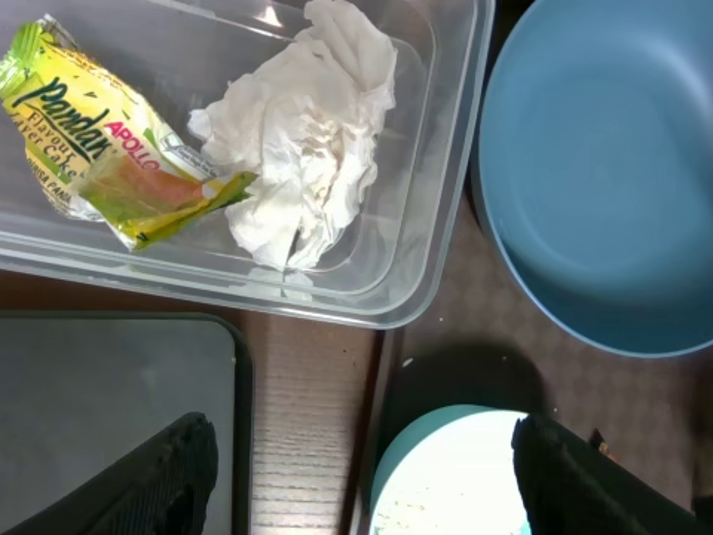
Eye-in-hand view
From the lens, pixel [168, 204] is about 19.5 cm away.
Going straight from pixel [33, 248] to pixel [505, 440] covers 24.3 cm.
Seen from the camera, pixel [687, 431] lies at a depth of 30.6 cm.
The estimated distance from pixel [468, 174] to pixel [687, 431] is 22.2 cm.
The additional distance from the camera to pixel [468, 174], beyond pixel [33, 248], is 4.3 cm.
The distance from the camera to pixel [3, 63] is 20.7 cm.
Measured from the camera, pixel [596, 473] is 6.9 cm away.
